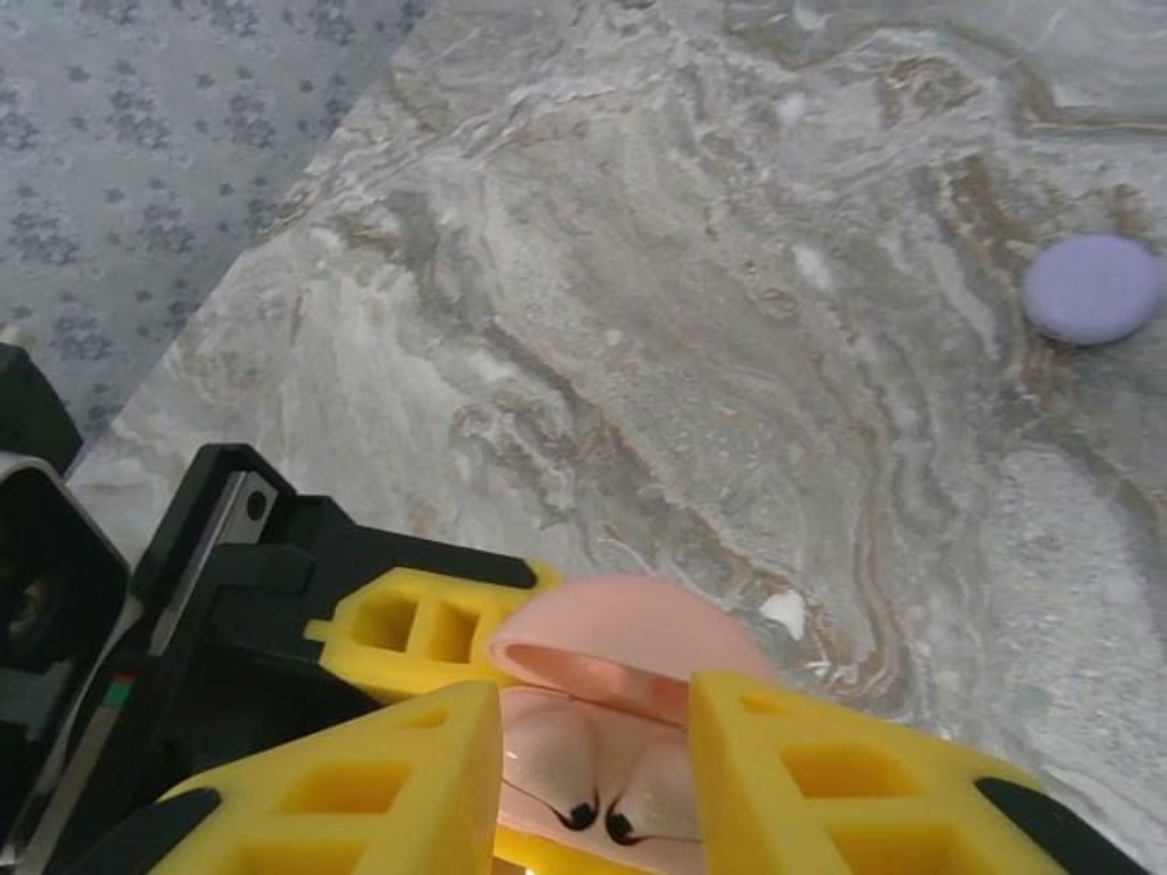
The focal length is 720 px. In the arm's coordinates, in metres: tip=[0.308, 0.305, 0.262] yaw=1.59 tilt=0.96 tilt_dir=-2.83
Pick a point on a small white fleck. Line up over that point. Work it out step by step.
Small white fleck: at (783, 611)
Spot straight below the gripper: (622, 712)
Gap right in the image ≈ -0.008 m, ignoring height (the point only appears right of the landing spot because of the viewpoint)
Gap up in the image ≈ 0.058 m
Image right, in the arm's axes = (cos(yaw), sin(yaw)) = (cos(1.59), sin(1.59)) = (-0.019, 1.000)
Image up, in the arm's axes = (-sin(yaw), cos(yaw)) = (-1.000, -0.019)
Move = gap right × image right + gap up × image up = -0.008 × (-0.019, 1.000) + 0.058 × (-1.000, -0.019) = (-0.058, -0.009) m
Target = tip + move = (0.308, 0.305) + (-0.058, -0.009) = (0.250, 0.296) m
Length of the move = √((-0.058)² + (-0.009)²) = 0.059 m
Lined up before the move (within 0.02 m)? 0.059 ≥ 0.02, so no
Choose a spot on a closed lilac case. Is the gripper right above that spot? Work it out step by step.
Closed lilac case: at (1091, 288)
Spot straight below the gripper: (622, 712)
Gap right in the image ≈ 0.140 m
Gap up in the image ≈ 0.175 m
Image right, in the arm's axes = (cos(yaw), sin(yaw)) = (cos(1.59), sin(1.59)) = (-0.019, 1.000)
Image up, in the arm's axes = (-sin(yaw), cos(yaw)) = (-1.000, -0.019)
Move = gap right × image right + gap up × image up = 0.140 × (-0.019, 1.000) + 0.175 × (-1.000, -0.019) = (-0.178, 0.137) m
Target = tip + move = (0.308, 0.305) + (-0.178, 0.137) = (0.130, 0.442) m
Length of the move = √((-0.178)² + 0.137²) = 0.225 m
Lined up (within 0.02 m)? 0.225 ≥ 0.02, so no
